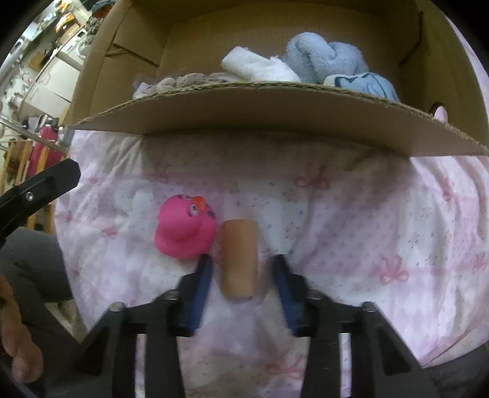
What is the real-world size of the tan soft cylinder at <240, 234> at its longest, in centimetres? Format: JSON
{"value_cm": 5.0}
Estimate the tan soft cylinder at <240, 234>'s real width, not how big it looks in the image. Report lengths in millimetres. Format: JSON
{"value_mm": 22}
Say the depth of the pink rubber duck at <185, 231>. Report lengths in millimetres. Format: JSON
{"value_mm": 108}
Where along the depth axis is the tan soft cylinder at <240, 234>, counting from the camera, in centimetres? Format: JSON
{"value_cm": 11.8}
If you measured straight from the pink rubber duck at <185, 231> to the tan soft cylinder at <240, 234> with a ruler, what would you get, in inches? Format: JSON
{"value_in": 1.3}
